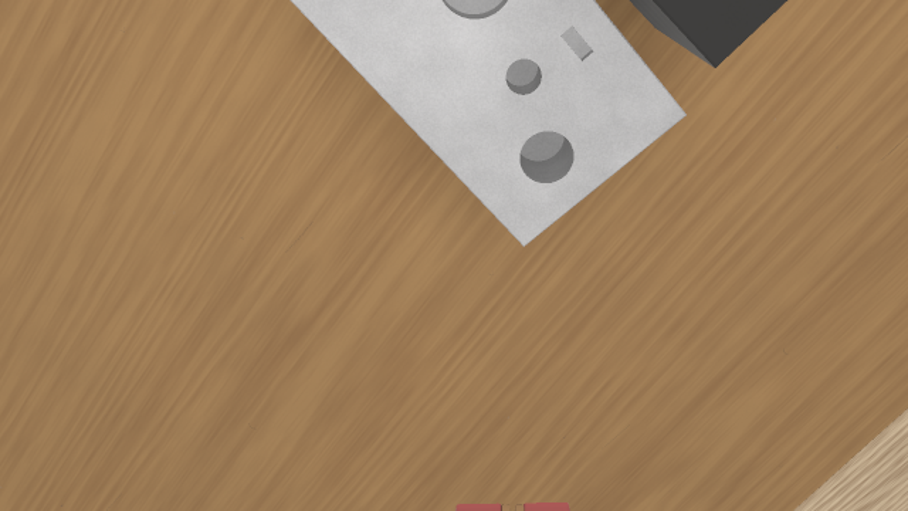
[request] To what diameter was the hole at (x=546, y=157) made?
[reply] 1.9 cm.
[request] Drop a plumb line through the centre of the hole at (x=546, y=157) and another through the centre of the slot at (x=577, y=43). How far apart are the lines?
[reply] 4.1 cm.
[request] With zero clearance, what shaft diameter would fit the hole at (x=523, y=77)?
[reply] 1.2 cm.
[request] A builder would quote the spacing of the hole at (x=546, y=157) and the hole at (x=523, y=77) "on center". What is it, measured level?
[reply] 3.0 cm.
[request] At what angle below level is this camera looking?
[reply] 66 deg.
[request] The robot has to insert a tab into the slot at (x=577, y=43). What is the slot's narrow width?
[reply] 0.5 cm.
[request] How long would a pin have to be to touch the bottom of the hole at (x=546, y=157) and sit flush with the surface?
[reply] 2.7 cm.
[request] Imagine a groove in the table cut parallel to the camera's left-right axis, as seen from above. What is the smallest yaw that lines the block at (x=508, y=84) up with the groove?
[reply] 48 deg.
